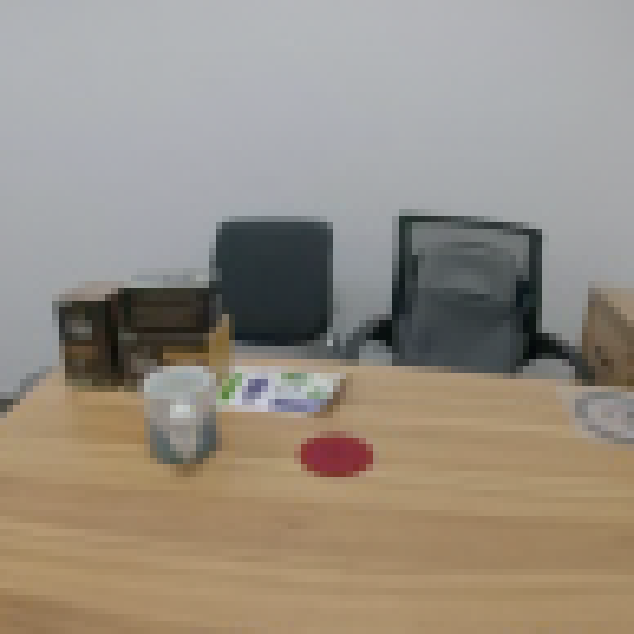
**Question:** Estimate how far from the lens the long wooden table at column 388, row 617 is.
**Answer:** It's roughly 43.5 cm from the lens.

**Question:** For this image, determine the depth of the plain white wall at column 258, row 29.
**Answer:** Roughly 180.0 cm.

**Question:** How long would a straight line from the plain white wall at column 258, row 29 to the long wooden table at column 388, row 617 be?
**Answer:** Approximately 189.2 cm.

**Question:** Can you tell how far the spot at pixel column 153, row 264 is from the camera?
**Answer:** Looks like 210.5 cm.

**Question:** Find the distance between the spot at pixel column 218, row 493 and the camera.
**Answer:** Somewhere near 61.2 cm.

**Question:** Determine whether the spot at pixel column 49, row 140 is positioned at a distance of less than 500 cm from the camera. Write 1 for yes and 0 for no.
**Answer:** 1

